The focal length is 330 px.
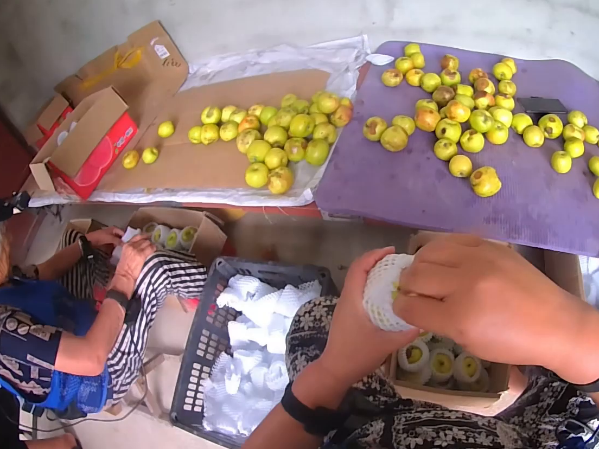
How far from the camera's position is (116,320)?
2.212 ft

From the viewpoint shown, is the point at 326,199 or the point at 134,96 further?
the point at 134,96

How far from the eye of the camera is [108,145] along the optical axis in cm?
118.8

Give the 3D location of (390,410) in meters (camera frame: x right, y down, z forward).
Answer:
(0.143, 0.308, 0.476)

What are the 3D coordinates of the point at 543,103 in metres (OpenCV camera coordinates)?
(0.700, -0.398, 0.753)

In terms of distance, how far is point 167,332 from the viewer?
120.3 centimetres

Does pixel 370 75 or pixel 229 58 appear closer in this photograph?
pixel 370 75

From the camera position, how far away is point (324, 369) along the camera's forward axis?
0.320 meters

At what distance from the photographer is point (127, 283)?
730mm

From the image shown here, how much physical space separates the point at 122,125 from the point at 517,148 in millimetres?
1451

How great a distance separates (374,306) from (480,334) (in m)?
0.141

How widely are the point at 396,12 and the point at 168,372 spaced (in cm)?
155.4

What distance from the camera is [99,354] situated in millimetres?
602

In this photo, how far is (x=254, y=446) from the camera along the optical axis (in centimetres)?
31.7

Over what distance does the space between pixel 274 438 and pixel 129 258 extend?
62.3 cm

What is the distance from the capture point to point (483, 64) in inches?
36.95

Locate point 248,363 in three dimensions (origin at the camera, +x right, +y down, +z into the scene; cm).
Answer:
(-15.8, 38.7, 88.8)

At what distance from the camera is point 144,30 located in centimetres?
130.8

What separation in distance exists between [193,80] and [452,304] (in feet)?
5.249

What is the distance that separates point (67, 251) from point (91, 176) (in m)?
0.339

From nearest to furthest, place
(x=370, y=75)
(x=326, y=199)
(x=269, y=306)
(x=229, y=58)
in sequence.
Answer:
(x=326, y=199), (x=269, y=306), (x=370, y=75), (x=229, y=58)

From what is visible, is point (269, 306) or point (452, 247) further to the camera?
point (269, 306)

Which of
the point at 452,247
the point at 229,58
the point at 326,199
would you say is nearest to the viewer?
the point at 452,247
